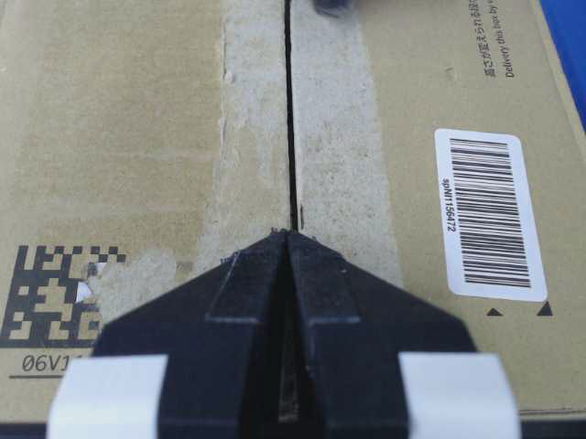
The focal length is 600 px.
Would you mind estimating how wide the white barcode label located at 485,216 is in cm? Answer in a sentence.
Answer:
My estimate is 2.9 cm.
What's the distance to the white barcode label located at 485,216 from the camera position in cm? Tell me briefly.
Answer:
Roughly 17.9 cm.
